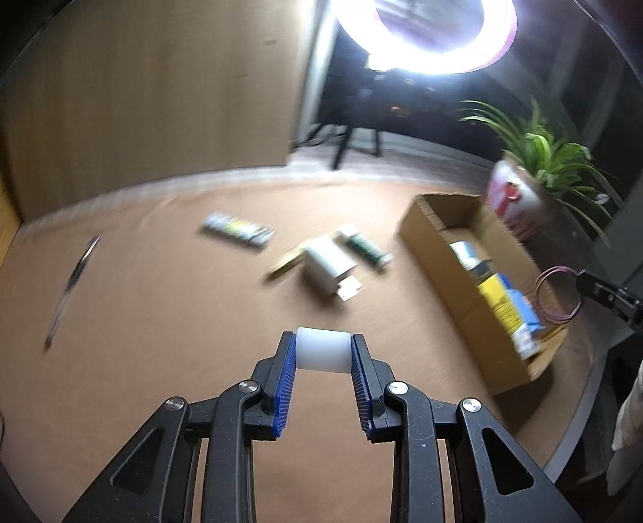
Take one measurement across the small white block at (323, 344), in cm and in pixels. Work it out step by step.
Real span ~ 2.0 cm
Edges: (321, 371), (325, 330)
Span in the image = sqrt((325 - 321)**2 + (371 - 330)**2) = 41 px
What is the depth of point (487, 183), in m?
0.597
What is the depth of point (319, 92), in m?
0.390
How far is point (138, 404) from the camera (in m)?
0.144
